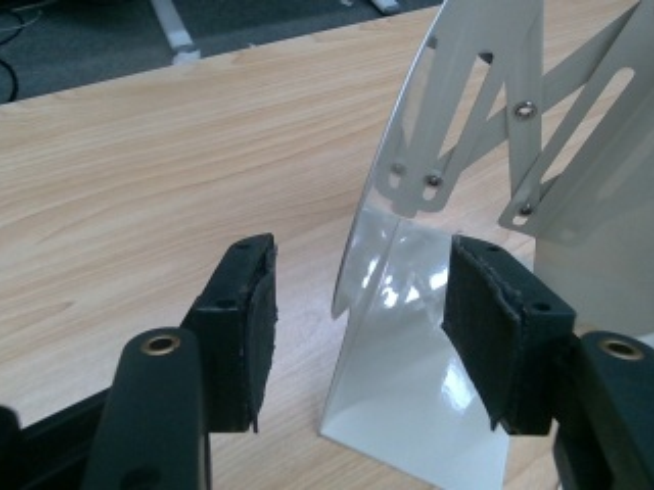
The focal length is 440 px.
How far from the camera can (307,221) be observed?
27.0cm

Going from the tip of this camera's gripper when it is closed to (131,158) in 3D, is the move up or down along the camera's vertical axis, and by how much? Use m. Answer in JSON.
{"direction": "up", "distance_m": 0.063}

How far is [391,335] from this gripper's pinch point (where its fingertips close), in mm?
130

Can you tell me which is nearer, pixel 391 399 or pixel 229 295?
pixel 229 295

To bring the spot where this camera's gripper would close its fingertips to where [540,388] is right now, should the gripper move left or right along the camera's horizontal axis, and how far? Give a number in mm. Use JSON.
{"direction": "right", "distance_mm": 27}

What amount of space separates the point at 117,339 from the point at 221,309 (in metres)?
0.174

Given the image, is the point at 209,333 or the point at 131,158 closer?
the point at 209,333

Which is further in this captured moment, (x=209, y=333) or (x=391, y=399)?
(x=391, y=399)

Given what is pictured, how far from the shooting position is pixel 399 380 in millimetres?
221

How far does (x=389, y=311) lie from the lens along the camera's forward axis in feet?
0.790

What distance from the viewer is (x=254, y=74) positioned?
344mm

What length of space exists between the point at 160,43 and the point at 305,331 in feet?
4.724

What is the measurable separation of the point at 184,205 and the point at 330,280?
101mm

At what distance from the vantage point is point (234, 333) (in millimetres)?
74

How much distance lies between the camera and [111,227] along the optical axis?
0.255 metres

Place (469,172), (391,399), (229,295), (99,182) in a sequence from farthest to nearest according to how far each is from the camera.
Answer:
(469,172), (99,182), (391,399), (229,295)

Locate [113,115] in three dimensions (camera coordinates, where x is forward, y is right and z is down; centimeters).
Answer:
(30.7, -15.0, -9.1)

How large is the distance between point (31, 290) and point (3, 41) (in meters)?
1.542

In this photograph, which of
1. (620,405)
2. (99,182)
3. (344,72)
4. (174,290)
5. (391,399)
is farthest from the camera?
(344,72)

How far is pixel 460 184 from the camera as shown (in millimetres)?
296

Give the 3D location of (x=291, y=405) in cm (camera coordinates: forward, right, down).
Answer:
(21.0, -1.7, 7.6)

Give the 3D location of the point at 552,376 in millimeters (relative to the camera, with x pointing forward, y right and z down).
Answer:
(74, 37, 22)

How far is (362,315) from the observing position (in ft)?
0.776

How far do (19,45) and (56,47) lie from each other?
11.0 centimetres

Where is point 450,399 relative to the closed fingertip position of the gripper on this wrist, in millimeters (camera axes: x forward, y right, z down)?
(105, 52, 69)

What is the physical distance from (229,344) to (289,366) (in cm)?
15.2

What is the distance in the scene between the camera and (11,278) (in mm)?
232
